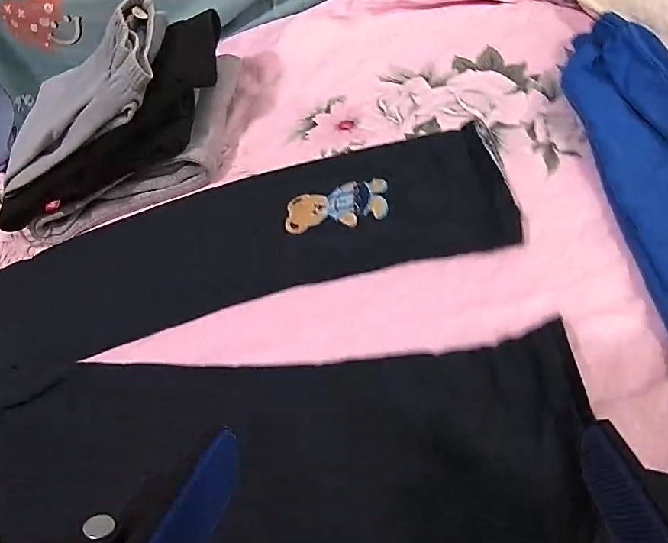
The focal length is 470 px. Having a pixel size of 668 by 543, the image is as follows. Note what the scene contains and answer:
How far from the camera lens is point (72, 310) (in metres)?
0.363

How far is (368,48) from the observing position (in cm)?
50.8

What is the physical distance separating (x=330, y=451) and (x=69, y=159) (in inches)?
14.23

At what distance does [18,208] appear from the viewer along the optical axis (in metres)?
0.428

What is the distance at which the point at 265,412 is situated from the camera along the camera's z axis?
0.264 meters

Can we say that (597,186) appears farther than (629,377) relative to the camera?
Yes

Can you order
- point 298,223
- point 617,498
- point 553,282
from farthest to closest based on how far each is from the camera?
point 298,223 → point 553,282 → point 617,498

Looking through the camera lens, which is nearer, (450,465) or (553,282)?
(450,465)

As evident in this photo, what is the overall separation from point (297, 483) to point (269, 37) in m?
0.532

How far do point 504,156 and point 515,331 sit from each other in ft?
0.541

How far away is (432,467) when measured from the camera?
0.213m

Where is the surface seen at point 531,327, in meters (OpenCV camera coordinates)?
(0.114, 0.032, 0.253)

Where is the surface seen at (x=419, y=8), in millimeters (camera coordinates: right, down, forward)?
(96, -340, 531)

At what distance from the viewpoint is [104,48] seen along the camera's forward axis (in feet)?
1.345

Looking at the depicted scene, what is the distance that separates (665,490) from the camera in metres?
0.066

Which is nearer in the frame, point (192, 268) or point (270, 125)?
point (192, 268)

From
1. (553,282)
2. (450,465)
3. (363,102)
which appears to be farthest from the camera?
(363,102)

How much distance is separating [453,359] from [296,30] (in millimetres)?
479

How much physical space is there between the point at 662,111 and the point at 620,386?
0.273 m

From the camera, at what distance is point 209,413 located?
0.275 m

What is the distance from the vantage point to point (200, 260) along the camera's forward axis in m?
0.362

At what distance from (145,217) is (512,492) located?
388 millimetres

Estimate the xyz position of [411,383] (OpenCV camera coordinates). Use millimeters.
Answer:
(41, 60, 246)
